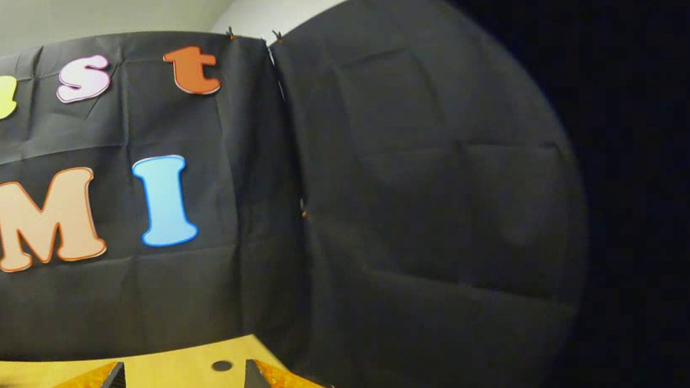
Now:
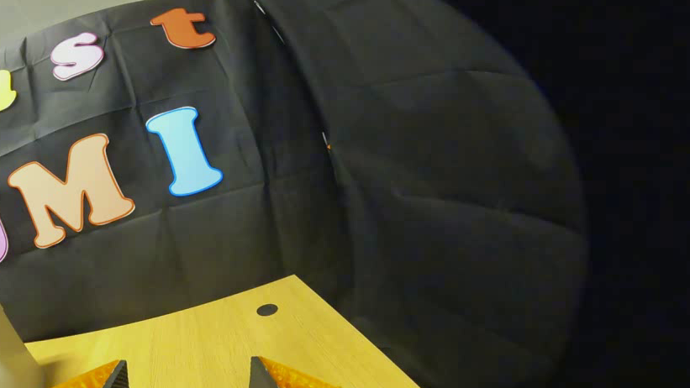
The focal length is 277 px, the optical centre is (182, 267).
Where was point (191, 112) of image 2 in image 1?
[179, 161]
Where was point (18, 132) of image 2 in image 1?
[7, 146]
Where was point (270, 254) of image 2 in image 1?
[231, 315]
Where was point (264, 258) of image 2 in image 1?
[225, 318]
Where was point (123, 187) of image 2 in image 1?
[97, 227]
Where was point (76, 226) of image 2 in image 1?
[44, 257]
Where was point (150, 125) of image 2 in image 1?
[137, 168]
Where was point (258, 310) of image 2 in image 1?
[213, 365]
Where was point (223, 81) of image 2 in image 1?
[218, 134]
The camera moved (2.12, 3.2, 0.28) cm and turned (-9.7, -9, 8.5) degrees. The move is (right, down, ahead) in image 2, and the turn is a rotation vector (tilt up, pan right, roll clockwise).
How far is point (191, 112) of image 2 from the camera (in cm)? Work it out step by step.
Match in image 1: (179, 161)
Lens distortion: too large to triangulate
Depth ≈ 75.6 cm
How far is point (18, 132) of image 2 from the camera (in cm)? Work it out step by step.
Match in image 1: (7, 146)
Lens distortion: too large to triangulate
Depth ≈ 72.9 cm
